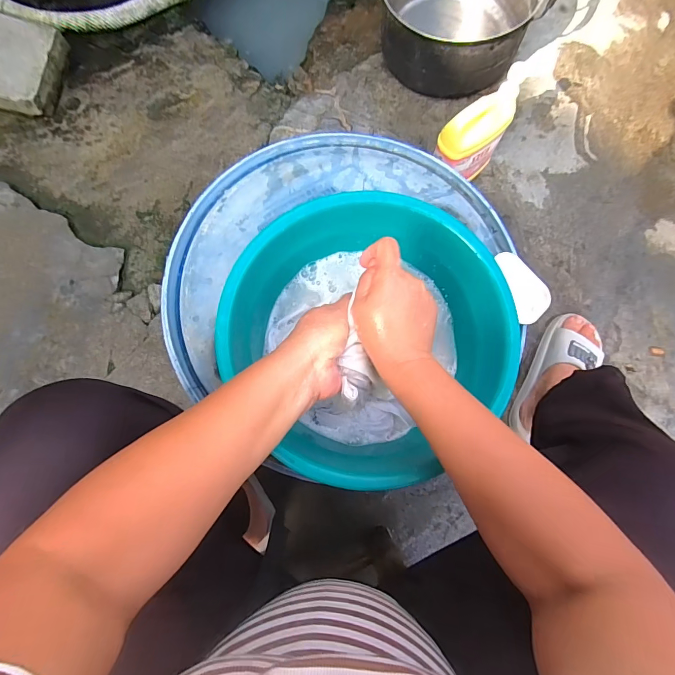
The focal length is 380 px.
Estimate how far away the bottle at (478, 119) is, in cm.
72.1
